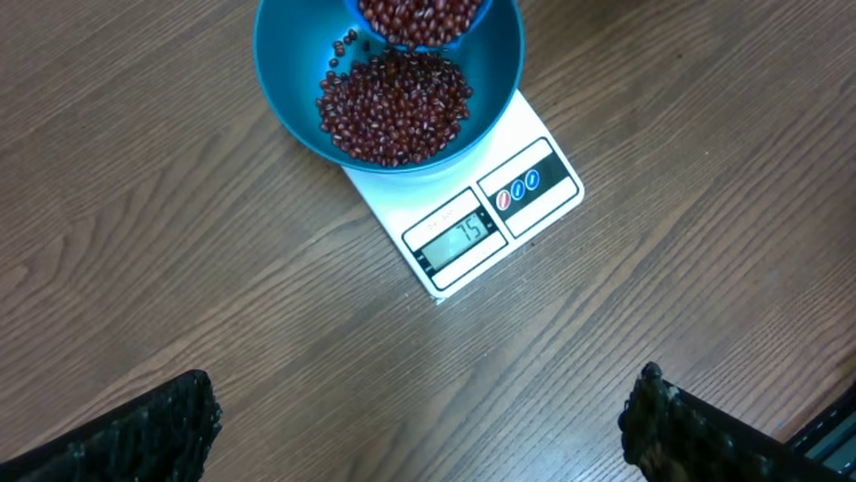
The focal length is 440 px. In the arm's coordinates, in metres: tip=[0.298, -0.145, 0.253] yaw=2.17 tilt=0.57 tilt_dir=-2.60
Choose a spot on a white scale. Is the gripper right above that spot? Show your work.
White scale: at (462, 212)
Where the gripper would land: (417, 319)
Offset right in the image ≈ 0.035 m
Offset up in the image ≈ 0.085 m
Image right, in the arm's axes = (cos(yaw), sin(yaw)) = (cos(2.17), sin(2.17)) = (-0.564, 0.826)
Image up, in the arm's axes = (-sin(yaw), cos(yaw)) = (-0.826, -0.564)
Move = offset right · image right + offset up · image up = 0.035 · (-0.564, 0.826) + 0.085 · (-0.826, -0.564) = (-0.090, -0.019) m
Goal = tip + move = (0.298, -0.145) + (-0.090, -0.019) = (0.208, -0.164) m
Distance to move = √((-0.090)² + (-0.019)²) = 0.092 m
Lined up (within 0.02 m)? 0.092 ≥ 0.02, so no
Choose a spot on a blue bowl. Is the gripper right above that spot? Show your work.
Blue bowl: at (298, 26)
Where the gripper would land: (417, 319)
Offset right in the image ≈ -0.085 m
Offset up in the image ≈ 0.207 m
Image right, in the arm's axes = (cos(yaw), sin(yaw)) = (cos(2.17), sin(2.17)) = (-0.564, 0.826)
Image up, in the arm's axes = (-sin(yaw), cos(yaw)) = (-0.826, -0.564)
Move = offset right · image right + offset up · image up = -0.085 · (-0.564, 0.826) + 0.207 · (-0.826, -0.564) = (-0.123, -0.187) m
Goal = tip + move = (0.298, -0.145) + (-0.123, -0.187) = (0.175, -0.332) m
Distance to move = √((-0.123)² + (-0.187)²) = 0.224 m
Lined up (within 0.02 m)? 0.224 ≥ 0.02, so no
